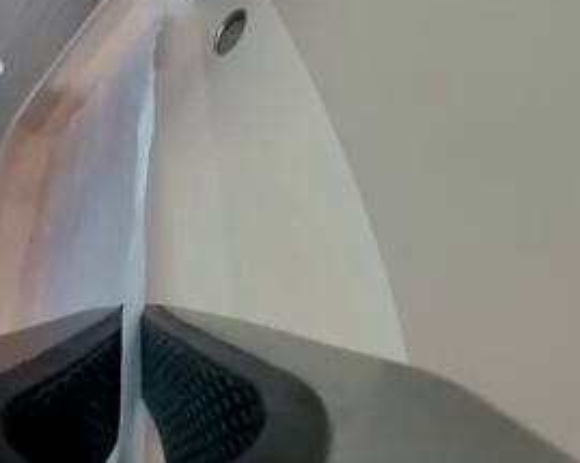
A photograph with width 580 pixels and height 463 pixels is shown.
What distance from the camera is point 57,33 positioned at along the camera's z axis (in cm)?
28.1

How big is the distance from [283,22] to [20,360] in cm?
15.7

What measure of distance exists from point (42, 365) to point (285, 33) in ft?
0.487

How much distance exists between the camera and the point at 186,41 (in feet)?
0.608

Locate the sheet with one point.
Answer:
[132,212]

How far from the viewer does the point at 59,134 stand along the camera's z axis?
0.788 ft

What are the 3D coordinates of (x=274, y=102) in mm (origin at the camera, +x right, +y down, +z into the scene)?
(-4, -52, 130)

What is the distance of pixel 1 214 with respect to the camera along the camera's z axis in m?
0.200

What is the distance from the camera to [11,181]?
21.0 cm

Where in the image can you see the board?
[287, 212]

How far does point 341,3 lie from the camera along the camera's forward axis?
0.363ft

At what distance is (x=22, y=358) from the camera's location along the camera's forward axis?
0.061 metres

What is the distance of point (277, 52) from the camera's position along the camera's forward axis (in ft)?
0.433

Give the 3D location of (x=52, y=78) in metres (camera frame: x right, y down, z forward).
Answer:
(-0.187, -0.122, 0.197)

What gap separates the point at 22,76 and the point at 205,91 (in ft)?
1.281
